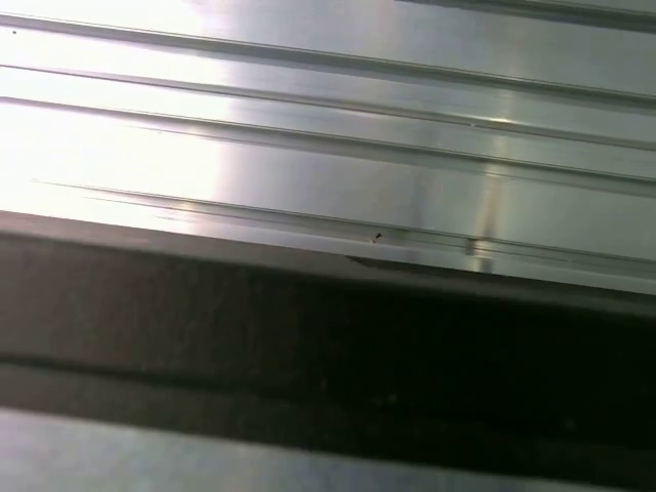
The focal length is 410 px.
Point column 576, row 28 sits 19.4 centimeters from the camera.
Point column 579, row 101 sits 19.8 centimeters from the camera.
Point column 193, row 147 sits 20.5 centimeters from the camera.
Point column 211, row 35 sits 19.5 centimeters from the camera.
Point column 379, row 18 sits 19.5 centimeters from the camera.
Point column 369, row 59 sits 19.7 centimeters from the camera.
